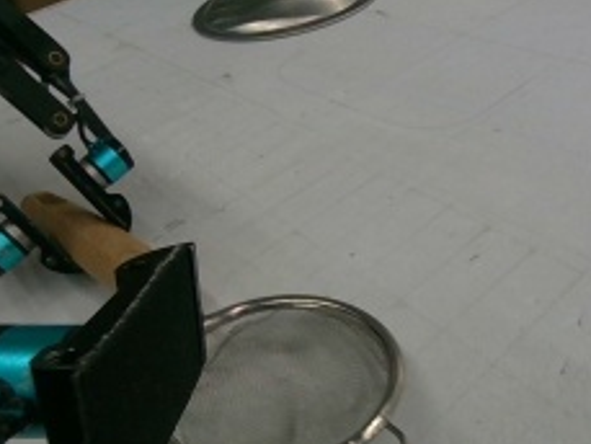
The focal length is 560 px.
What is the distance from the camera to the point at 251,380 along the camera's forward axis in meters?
0.172

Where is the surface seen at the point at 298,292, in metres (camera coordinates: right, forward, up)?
(0.001, 0.197, -0.025)

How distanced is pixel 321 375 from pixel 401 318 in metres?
0.032

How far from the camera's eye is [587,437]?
131mm

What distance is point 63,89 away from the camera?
0.226 meters

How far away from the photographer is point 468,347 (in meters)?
0.161

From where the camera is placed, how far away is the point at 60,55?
0.225 m

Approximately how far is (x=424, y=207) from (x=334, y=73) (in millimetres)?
142

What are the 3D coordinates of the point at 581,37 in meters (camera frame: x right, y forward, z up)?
(0.159, 0.300, 0.102)

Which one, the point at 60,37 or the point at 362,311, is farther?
the point at 60,37

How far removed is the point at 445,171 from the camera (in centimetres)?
23.2

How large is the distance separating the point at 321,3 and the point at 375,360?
31.9 centimetres

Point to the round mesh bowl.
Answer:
[292,391]

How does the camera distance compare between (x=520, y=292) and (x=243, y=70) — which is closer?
(x=520, y=292)

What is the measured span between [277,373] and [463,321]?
6.0cm

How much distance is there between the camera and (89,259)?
0.706 feet

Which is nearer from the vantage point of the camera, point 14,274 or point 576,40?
point 14,274

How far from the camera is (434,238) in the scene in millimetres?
201
